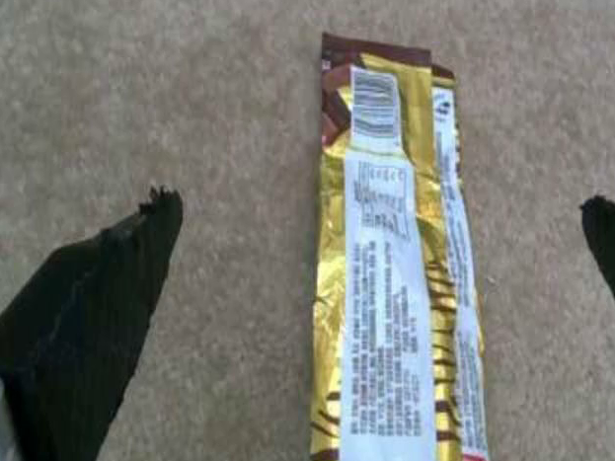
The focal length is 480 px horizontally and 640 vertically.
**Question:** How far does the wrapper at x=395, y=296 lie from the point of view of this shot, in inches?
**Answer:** That's 7.5 in.

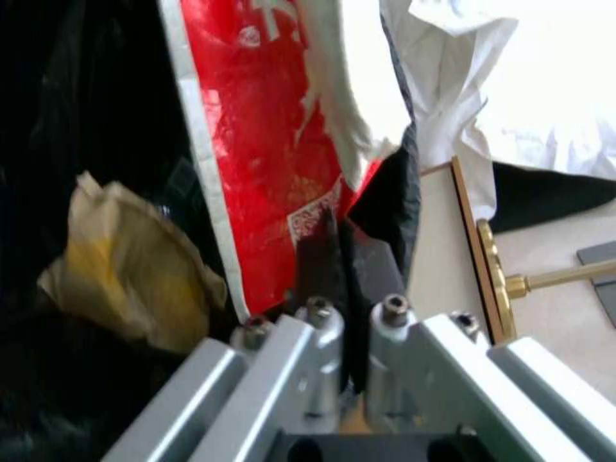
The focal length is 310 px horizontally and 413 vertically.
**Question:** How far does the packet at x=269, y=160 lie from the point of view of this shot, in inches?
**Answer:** That's 5.6 in.

